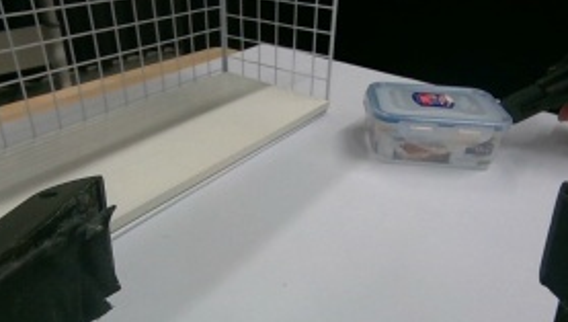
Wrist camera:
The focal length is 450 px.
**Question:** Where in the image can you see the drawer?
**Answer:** I can't tell, because I don't see any drawer.

**Question:** What's the as-the-crow-flies distance from the red-blue label located at (433, 99) to pixel (23, 115) in cm?
**Answer:** I get 41 cm.

**Question:** Need depth of pixel (134, 109) from the camera. Answer in cm.
**Answer:** Close to 46 cm.

**Question:** What's the distance to pixel (214, 97) from the camera position in cm?
**Answer:** About 50 cm from the camera.

